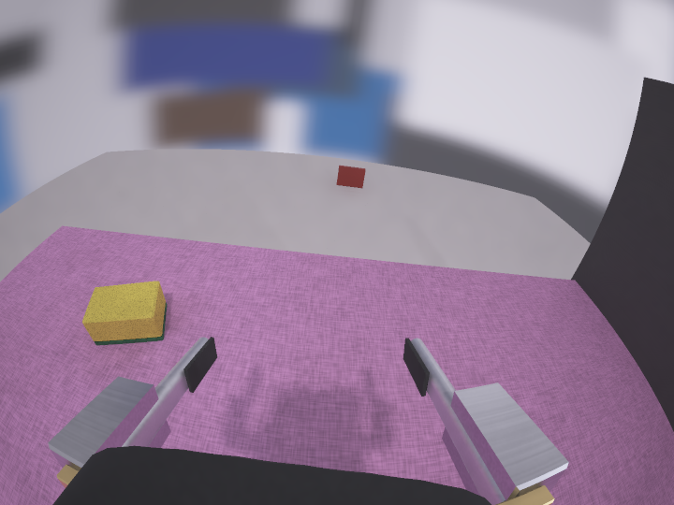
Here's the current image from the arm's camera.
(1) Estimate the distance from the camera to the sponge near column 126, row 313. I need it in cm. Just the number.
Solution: 22.9
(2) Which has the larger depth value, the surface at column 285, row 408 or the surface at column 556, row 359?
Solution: surface at column 556, row 359
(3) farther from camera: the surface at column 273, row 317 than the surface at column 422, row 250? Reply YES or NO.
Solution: NO
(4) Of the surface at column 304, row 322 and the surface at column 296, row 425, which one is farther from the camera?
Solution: surface at column 304, row 322
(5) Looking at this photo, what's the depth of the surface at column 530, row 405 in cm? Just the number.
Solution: 23.3
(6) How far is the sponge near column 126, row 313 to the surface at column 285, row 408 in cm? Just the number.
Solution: 18.6
